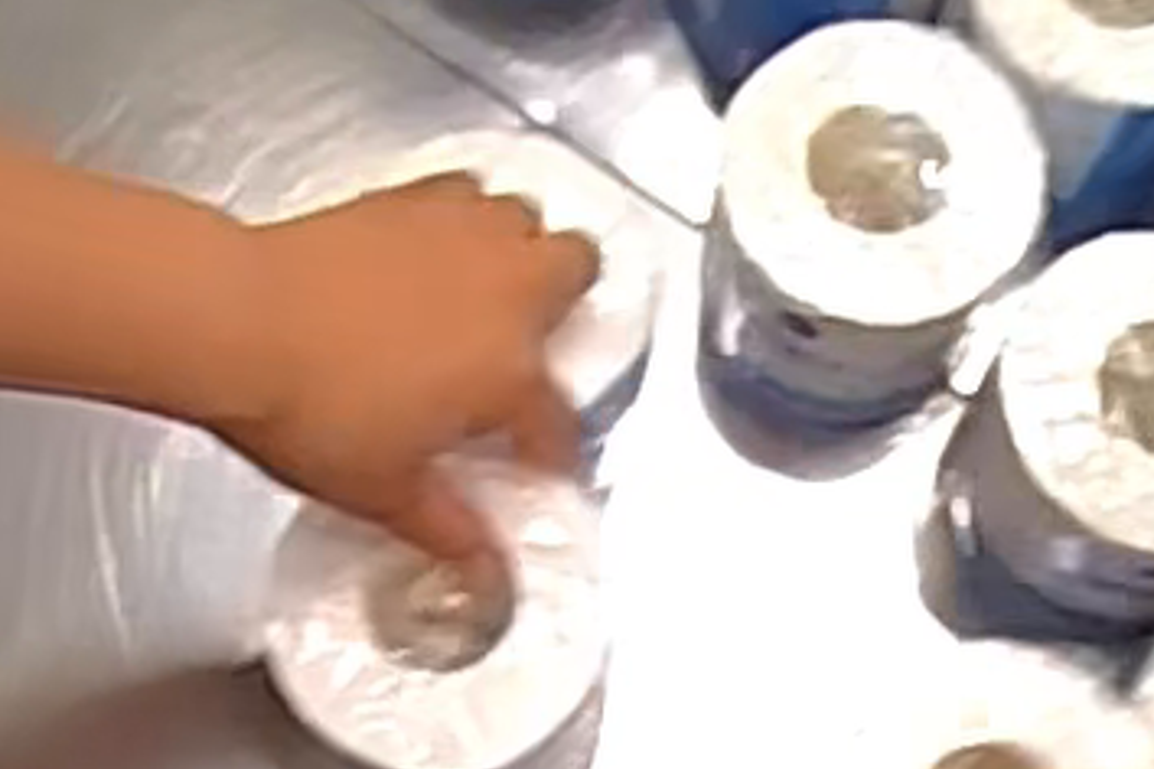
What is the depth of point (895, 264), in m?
0.65
